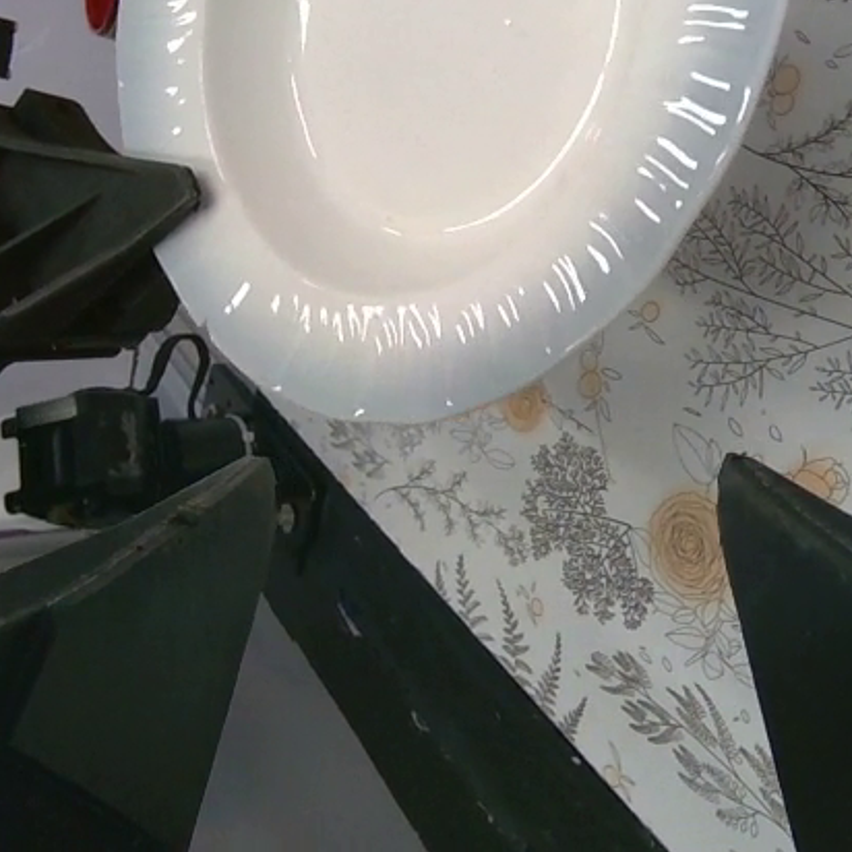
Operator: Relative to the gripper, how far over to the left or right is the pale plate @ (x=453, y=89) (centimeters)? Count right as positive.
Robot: -1.2
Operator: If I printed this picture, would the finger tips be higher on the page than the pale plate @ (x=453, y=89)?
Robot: no
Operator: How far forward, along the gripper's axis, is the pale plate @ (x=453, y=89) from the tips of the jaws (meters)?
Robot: 0.107
